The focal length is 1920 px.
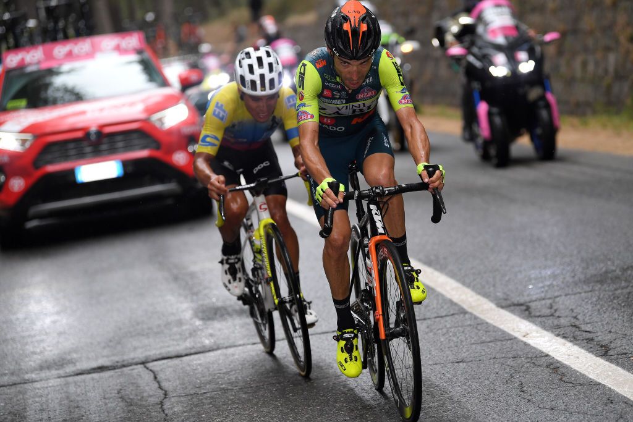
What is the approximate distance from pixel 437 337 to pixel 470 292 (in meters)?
1.90

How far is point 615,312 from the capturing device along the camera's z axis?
11.7m

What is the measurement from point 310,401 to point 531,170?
13.7 meters

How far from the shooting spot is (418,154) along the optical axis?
378 inches

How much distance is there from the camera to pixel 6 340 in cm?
1388

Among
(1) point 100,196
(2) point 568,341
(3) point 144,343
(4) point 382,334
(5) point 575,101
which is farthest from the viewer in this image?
(5) point 575,101

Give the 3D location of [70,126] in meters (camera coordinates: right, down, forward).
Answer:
(-2.68, -0.92, 20.89)

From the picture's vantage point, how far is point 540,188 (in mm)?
20828

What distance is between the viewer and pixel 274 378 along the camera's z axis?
36.2ft

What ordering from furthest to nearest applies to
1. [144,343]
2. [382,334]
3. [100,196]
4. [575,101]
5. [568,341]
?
[575,101], [100,196], [144,343], [568,341], [382,334]

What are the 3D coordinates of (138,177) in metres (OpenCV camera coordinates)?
(-1.97, -0.38, 21.25)

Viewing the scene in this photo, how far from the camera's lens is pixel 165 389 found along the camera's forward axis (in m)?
10.9

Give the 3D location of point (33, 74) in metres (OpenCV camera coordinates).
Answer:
(-3.44, -1.66, 23.37)

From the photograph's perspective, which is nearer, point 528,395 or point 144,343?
point 528,395

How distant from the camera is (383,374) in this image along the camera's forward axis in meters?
9.70

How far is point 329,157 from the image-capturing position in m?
10.7

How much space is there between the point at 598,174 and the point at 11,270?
22.3 feet

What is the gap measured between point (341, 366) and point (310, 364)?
72 centimetres

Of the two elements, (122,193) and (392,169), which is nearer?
(392,169)

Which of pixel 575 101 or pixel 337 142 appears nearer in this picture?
pixel 337 142

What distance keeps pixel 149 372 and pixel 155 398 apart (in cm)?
99

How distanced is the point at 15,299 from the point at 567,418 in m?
8.68

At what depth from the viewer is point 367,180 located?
10.1 m
